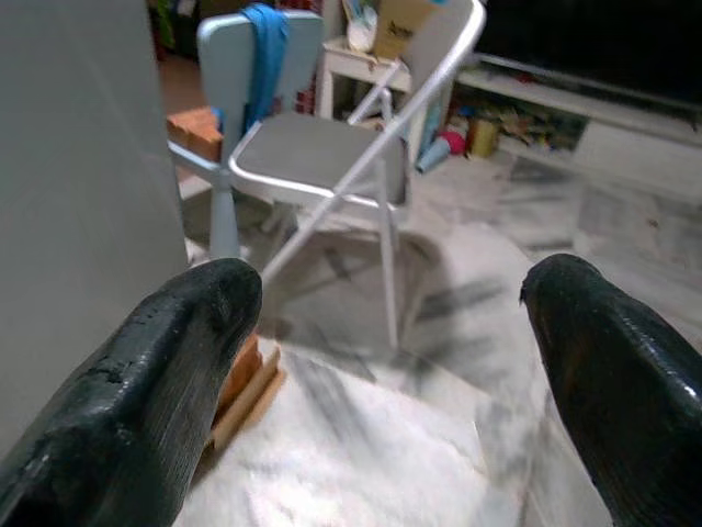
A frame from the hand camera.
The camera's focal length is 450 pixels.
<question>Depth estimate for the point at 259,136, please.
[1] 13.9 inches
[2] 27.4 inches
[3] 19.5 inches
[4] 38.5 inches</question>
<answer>4</answer>
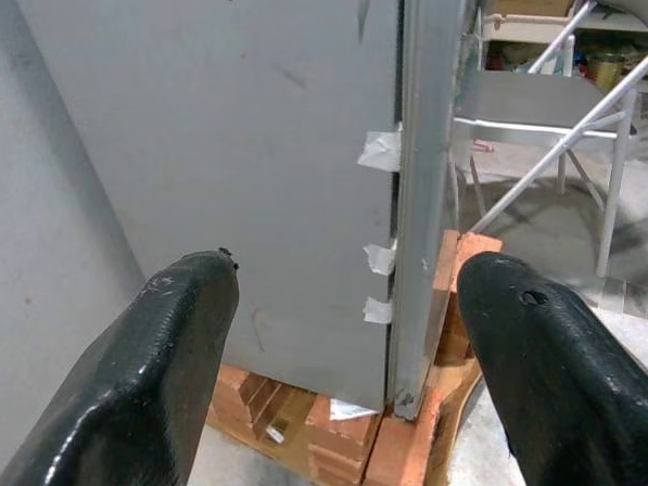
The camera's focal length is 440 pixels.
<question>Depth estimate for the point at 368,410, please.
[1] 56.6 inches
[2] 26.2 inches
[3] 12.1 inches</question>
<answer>2</answer>
